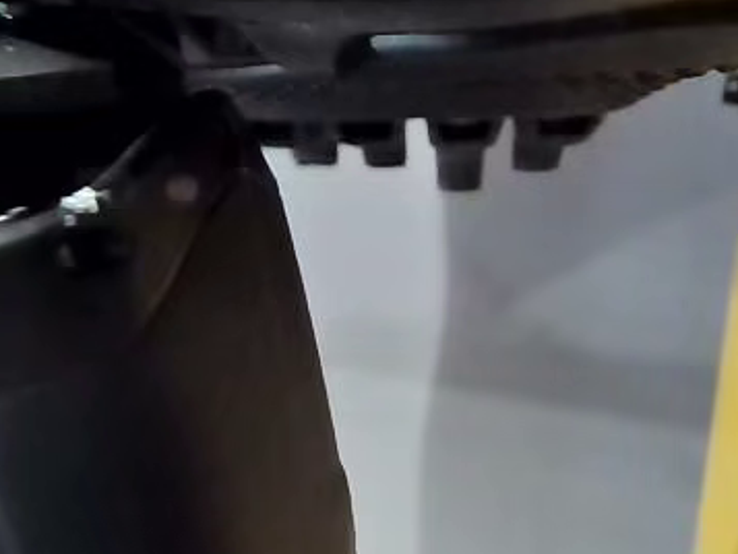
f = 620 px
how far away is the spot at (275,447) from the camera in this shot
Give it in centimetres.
7.2 cm
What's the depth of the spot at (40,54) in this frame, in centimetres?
6.1 cm
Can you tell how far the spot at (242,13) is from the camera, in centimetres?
5.8 cm
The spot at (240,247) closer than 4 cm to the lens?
no
